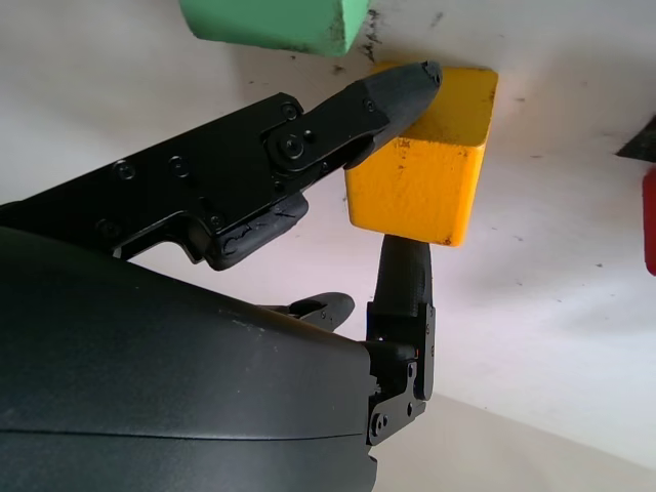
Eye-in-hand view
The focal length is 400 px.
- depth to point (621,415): 42 centimetres.
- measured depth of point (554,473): 62 centimetres.
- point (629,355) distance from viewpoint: 30 centimetres.
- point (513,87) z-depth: 15 centimetres.
